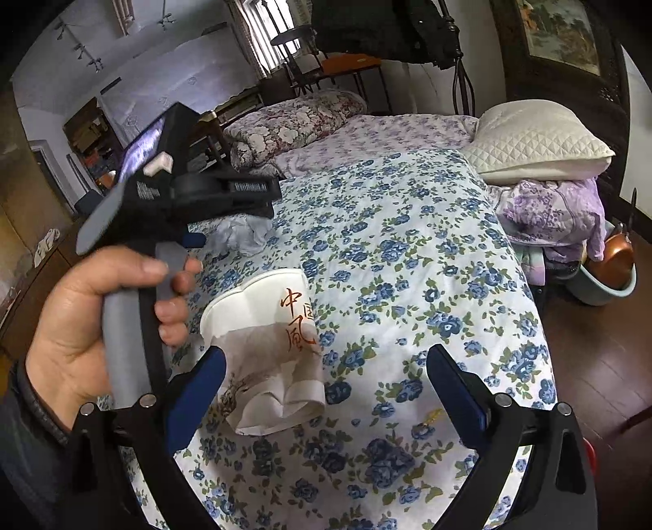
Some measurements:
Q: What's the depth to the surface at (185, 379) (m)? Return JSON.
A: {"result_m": 0.079}
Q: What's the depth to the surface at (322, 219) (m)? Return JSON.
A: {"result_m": 0.267}
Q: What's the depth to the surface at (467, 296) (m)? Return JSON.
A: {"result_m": 0.150}
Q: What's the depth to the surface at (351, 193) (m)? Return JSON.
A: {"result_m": 0.290}
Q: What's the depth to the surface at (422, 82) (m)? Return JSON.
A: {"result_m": 1.032}
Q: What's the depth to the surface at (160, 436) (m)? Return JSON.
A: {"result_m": 0.049}
